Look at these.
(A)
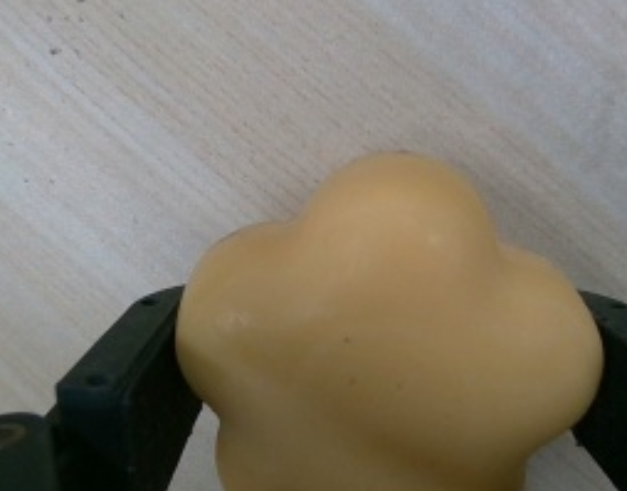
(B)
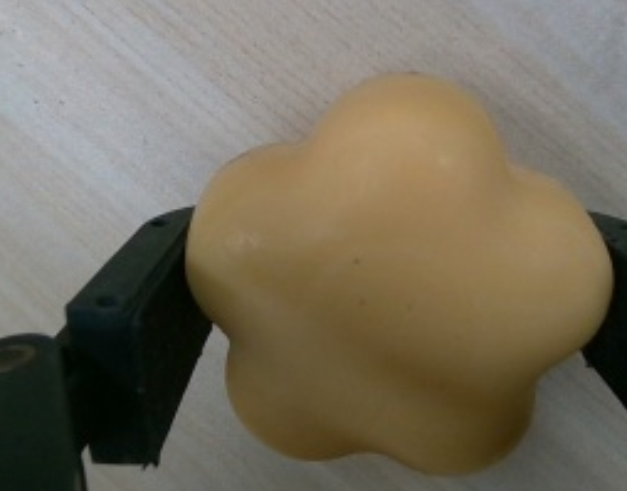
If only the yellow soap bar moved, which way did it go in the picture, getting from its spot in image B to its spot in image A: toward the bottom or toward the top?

Toward the bottom.

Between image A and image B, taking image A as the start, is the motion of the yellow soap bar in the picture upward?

Yes.

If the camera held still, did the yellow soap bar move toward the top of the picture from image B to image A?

No.

